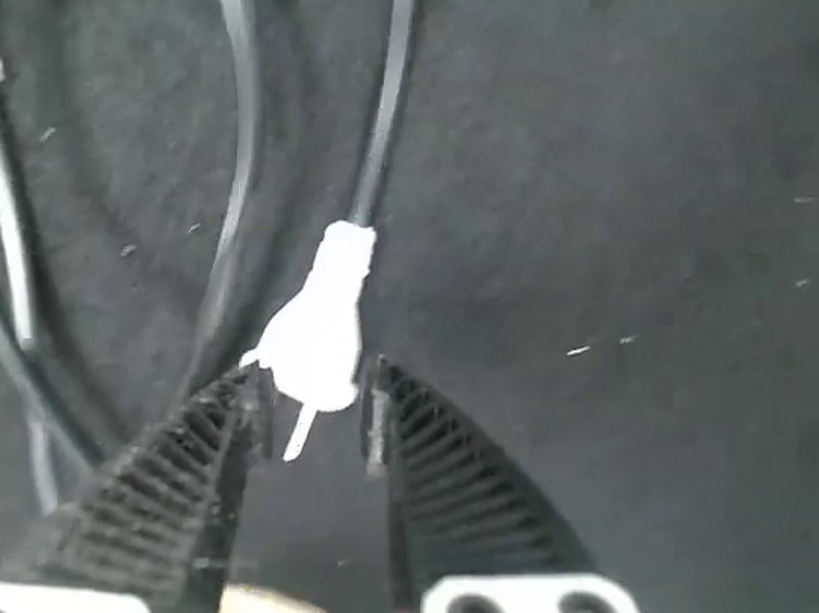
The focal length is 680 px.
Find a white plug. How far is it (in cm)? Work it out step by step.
Location: (310, 346)
Edge pixels: (278, 311), (356, 362)
Apparent size = √((356 - 278)² + (362 - 311)²) = 93 px
Real size ≈ 2.2 cm
Depth = focal length × real size / apparent size = 680 × 2.2 / 93 = 16.1 cm
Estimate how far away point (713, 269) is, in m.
0.154
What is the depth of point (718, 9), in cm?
13.6
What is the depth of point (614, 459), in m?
0.173
